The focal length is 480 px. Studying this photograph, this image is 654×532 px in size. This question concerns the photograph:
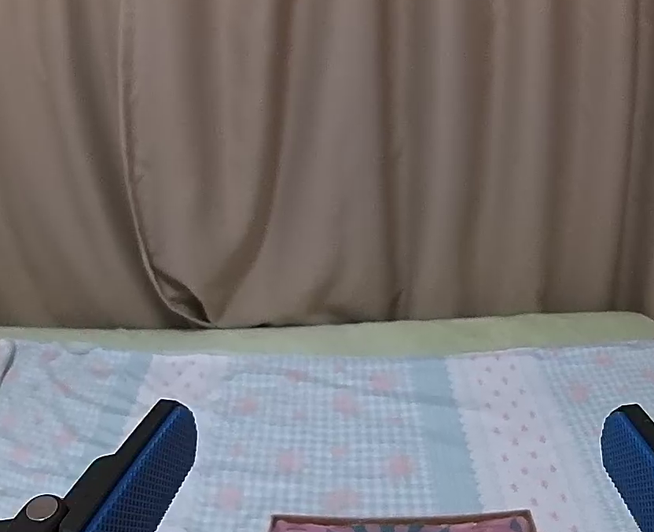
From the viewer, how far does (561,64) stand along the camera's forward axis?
79.1cm

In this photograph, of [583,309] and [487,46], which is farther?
[583,309]

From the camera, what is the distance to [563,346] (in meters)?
0.947

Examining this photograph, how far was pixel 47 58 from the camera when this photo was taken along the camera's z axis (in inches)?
31.26

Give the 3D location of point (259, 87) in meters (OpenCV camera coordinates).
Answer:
(-0.124, -0.310, 0.805)

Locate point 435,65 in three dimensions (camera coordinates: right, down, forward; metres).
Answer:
(0.185, -0.361, 0.802)

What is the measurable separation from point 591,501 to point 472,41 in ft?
2.635

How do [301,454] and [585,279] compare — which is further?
[585,279]

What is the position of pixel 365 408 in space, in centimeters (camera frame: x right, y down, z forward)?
(6.6, 25.5, 84.1)

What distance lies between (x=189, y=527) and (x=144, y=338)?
0.544 metres

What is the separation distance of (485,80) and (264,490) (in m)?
0.811

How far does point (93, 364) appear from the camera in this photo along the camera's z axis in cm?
100.7

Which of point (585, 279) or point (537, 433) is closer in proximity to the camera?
point (537, 433)

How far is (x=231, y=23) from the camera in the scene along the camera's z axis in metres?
0.760

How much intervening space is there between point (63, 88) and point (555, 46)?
0.956m

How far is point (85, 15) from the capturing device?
2.560 ft

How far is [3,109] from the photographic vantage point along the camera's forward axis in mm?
840

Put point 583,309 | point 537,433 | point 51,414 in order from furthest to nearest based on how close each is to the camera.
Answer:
1. point 583,309
2. point 51,414
3. point 537,433

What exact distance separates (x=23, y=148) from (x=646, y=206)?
1390 mm

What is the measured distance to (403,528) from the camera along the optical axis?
1.670 feet

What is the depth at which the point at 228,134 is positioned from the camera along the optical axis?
0.843 metres

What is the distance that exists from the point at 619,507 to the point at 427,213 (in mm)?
643

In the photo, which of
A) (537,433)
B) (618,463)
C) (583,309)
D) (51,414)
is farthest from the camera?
(583,309)
